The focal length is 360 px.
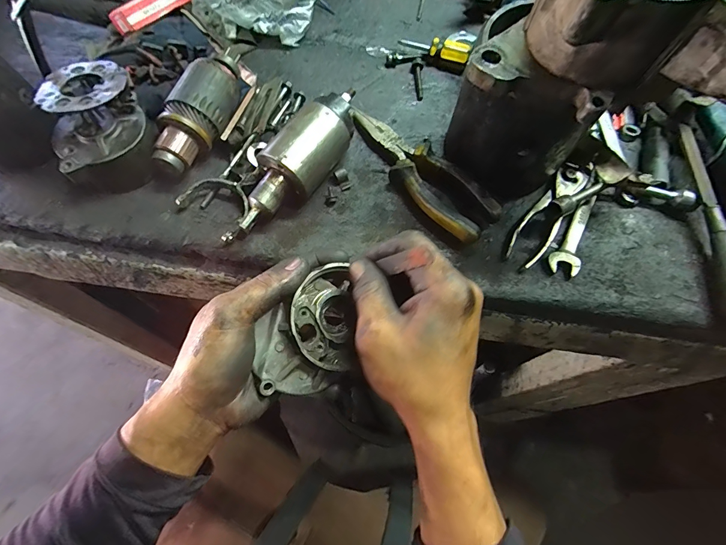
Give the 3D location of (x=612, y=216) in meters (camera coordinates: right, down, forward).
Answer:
(0.233, -0.052, 0.337)

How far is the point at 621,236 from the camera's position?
32.7cm

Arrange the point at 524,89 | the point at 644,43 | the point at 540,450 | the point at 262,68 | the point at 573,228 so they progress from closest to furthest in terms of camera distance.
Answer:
the point at 644,43 → the point at 524,89 → the point at 573,228 → the point at 262,68 → the point at 540,450

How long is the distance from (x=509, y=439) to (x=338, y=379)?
66.8 centimetres

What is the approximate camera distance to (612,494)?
40.66 inches

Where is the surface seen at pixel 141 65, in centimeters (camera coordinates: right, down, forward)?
(-22.5, -21.0, 36.7)

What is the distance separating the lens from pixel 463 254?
0.319m

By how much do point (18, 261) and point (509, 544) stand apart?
0.479 metres

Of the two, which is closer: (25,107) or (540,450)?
(25,107)

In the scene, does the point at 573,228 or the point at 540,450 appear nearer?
the point at 573,228

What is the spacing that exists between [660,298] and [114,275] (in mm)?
500

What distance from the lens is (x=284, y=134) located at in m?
0.307

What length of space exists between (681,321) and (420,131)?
0.289 m

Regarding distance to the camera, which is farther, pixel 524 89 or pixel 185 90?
pixel 185 90

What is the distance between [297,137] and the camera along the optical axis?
1.018 feet

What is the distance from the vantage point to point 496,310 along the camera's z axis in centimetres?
32.2

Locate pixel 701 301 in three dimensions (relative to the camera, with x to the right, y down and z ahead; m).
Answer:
(0.281, 0.024, 0.299)

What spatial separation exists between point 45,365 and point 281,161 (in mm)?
1267

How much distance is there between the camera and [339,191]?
348 millimetres

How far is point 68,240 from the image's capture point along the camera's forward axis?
0.337 m

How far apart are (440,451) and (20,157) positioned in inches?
17.95

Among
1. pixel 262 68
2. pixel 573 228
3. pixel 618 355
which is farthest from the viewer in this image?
pixel 262 68

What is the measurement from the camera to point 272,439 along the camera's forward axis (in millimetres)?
567
